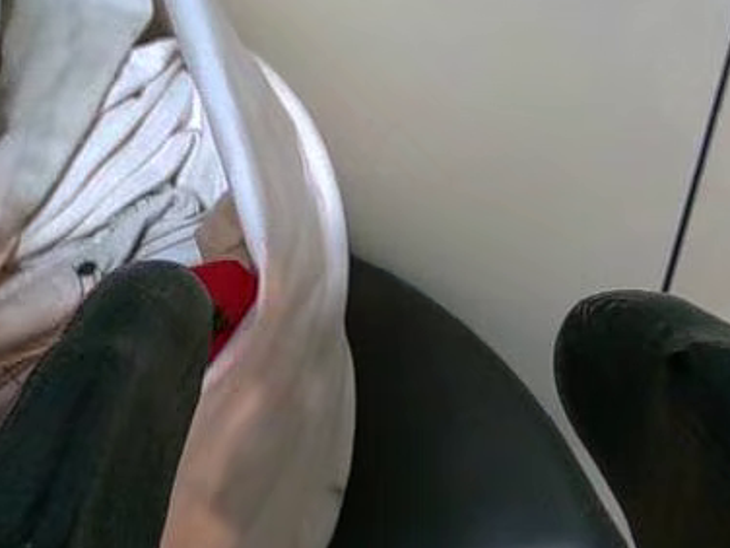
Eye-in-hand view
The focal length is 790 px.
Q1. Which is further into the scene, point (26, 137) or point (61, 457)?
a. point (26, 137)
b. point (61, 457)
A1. a.

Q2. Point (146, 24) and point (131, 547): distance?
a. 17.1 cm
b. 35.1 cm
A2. b.

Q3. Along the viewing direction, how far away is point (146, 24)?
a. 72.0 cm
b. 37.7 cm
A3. b.

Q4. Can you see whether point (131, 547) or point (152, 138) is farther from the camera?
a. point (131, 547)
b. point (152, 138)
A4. b.

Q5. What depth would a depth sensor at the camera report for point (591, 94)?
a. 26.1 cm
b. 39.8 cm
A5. b.

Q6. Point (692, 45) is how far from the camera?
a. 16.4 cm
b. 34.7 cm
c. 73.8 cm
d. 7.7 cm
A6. b.

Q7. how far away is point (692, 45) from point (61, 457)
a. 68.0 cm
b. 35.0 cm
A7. b.

